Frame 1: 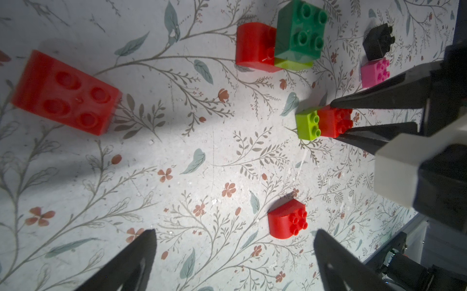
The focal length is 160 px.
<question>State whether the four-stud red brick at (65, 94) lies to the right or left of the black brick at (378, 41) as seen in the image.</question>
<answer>Left</answer>
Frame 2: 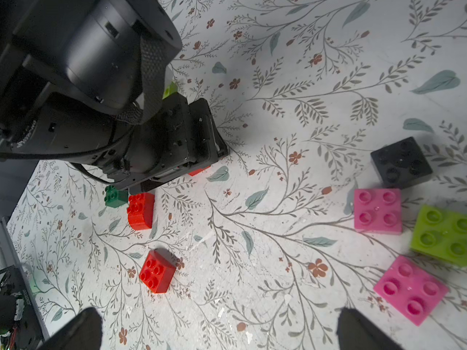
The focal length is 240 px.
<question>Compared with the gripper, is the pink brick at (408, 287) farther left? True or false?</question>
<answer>False</answer>
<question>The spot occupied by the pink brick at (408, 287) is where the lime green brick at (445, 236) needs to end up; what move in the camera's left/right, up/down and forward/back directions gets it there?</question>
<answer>24 mm left, 34 mm down, 2 mm forward</answer>
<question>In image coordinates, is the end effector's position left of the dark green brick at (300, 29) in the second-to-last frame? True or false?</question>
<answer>True</answer>
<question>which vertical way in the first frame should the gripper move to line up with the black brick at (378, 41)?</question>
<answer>Up</answer>
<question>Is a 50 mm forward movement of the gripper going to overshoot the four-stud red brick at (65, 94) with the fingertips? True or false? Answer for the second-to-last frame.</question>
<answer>True</answer>
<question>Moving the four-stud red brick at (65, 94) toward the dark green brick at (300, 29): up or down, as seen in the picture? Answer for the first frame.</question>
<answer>Up</answer>
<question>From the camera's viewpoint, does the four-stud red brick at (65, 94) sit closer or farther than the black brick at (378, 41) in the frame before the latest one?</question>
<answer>Closer</answer>
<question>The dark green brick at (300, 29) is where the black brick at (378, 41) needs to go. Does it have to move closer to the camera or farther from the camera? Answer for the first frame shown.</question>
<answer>Closer</answer>
